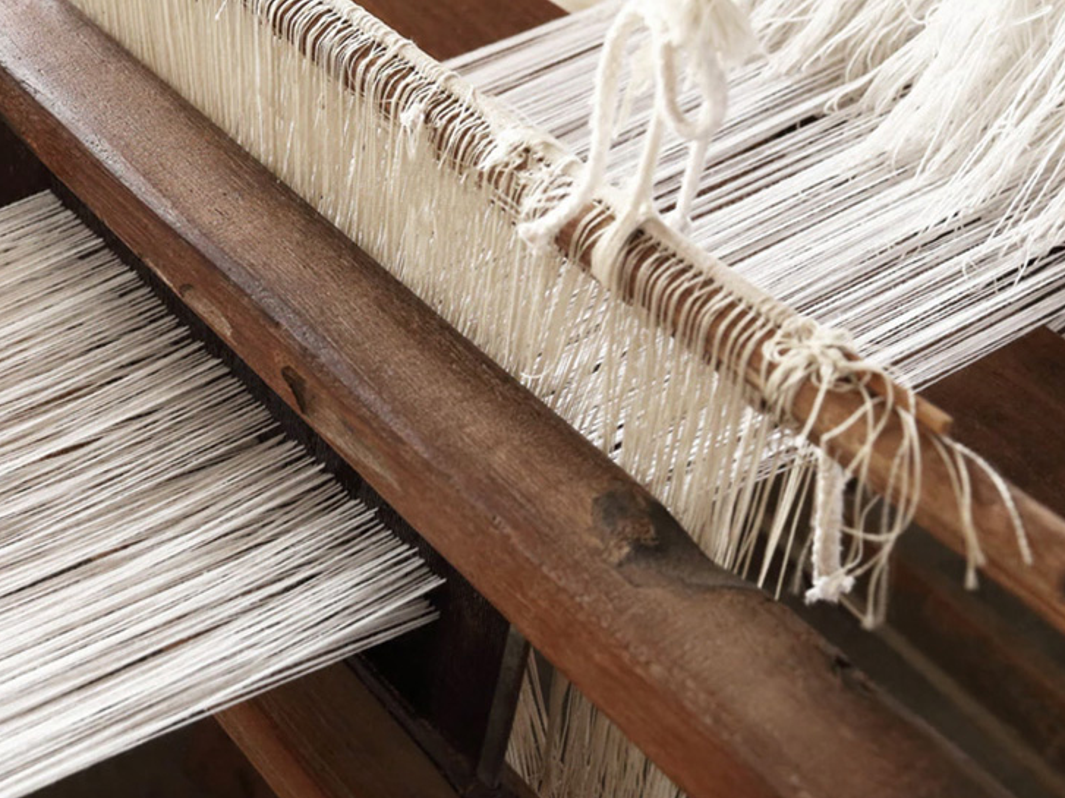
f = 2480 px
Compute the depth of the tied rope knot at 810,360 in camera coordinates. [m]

Close to 1.057 m.

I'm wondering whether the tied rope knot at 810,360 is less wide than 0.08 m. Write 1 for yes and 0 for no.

1

